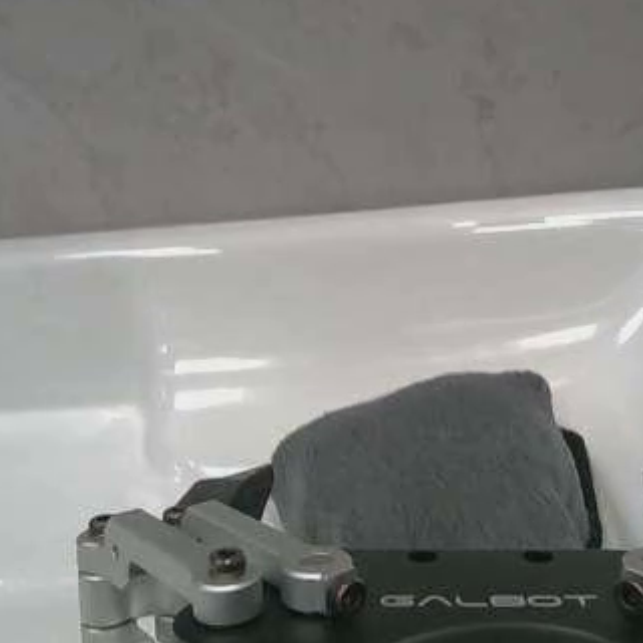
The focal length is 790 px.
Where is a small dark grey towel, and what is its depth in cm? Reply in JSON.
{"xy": [457, 461], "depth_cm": 21.8}
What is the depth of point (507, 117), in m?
0.313
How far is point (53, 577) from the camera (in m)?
0.257
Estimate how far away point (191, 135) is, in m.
0.308
